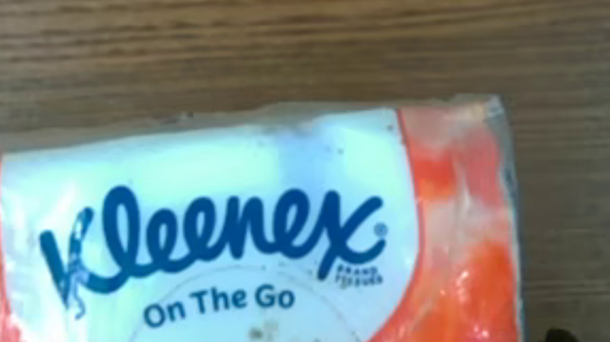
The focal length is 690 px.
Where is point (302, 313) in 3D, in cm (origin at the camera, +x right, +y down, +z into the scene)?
(0.0, 1.3, 6.6)

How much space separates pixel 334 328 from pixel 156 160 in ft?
0.076

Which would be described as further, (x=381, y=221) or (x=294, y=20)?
(x=294, y=20)

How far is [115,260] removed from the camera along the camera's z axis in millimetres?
66

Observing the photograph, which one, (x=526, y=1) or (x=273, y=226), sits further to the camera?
(x=526, y=1)

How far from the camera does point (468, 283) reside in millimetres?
67

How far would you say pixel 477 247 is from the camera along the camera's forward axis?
6.7 centimetres

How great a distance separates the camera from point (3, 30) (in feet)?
0.549

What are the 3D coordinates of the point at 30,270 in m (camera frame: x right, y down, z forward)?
(-0.026, 0.009, 0.066)

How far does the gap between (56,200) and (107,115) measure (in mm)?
109

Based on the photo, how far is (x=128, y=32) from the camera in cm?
16.9

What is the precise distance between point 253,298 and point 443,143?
2.3 centimetres

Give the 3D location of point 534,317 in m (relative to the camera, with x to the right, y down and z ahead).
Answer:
(0.060, 0.038, 0.180)

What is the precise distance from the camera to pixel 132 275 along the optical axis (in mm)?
66

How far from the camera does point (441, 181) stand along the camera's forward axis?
6.7 centimetres

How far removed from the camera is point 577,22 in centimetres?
17.4

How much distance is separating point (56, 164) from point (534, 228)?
0.140 metres

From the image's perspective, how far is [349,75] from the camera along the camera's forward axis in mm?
172
